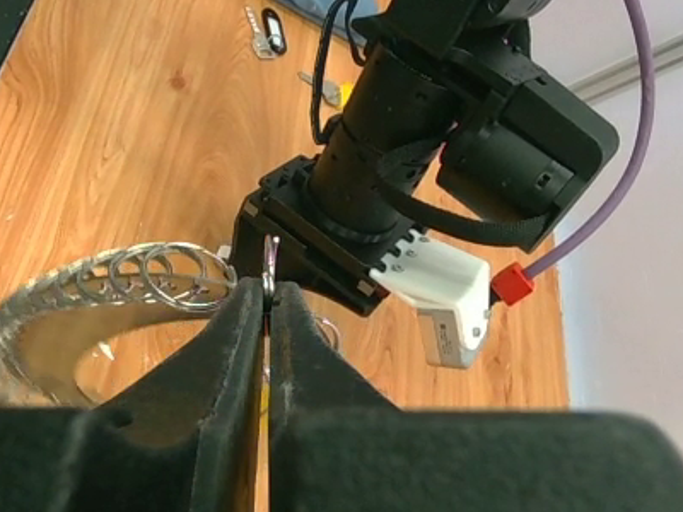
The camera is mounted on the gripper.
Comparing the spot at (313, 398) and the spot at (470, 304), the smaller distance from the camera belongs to the spot at (313, 398).
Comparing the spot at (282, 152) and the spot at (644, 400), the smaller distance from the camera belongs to the spot at (282, 152).
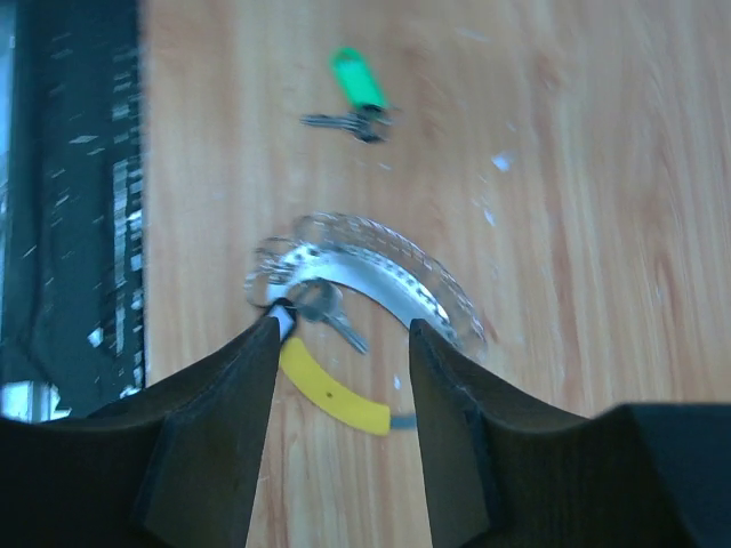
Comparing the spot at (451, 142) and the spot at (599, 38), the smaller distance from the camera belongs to the spot at (451, 142).
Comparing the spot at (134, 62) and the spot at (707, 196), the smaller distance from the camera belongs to the spot at (134, 62).
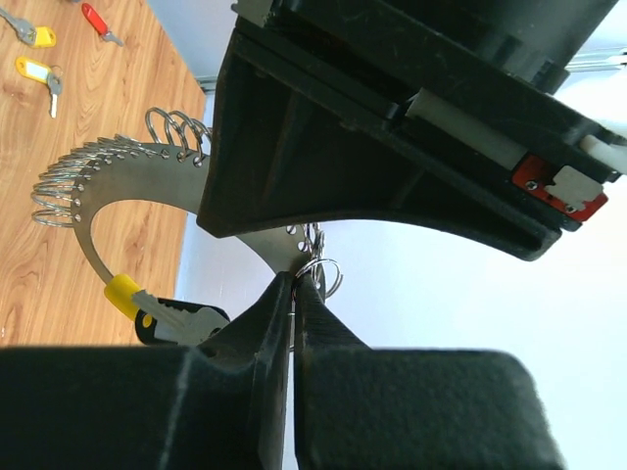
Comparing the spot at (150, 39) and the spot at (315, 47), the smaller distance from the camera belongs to the spot at (315, 47).
